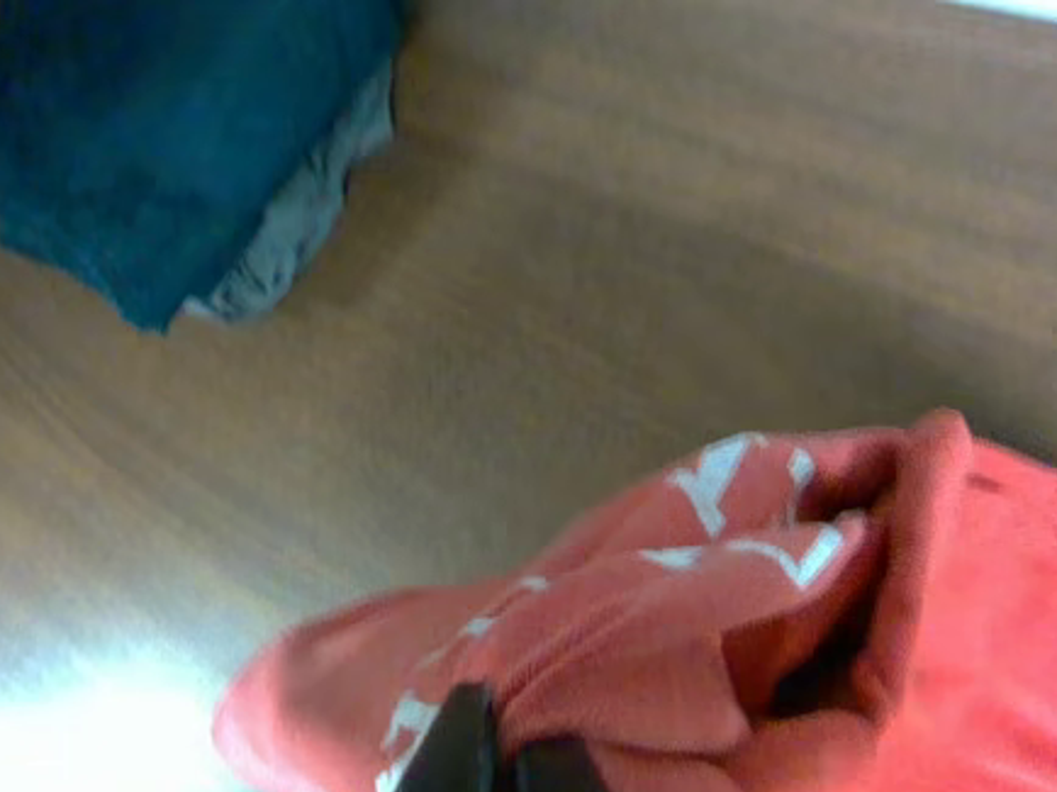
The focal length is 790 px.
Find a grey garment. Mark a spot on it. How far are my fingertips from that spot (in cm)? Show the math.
Where the fingertips would meet: pixel (498, 727), depth ≈ 9.5 cm
Grey garment: pixel (303, 210), depth ≈ 44.2 cm
Ahead = object depth − fingertip depth = 44.2 − 9.5 = 34.7 cm
Right of the fingertips ≈ -11.0 cm
Down from the fingertips ≈ -16.1 cm
Straight-line distance = √(ahead² + right² + down²) = √(34.7² + (-11.0)² + (-16.1)²) = 39.8 cm
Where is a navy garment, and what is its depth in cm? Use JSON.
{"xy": [157, 108], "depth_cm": 45.1}
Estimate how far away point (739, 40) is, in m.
0.413
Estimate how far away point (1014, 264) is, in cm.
34.2
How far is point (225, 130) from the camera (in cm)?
42.0
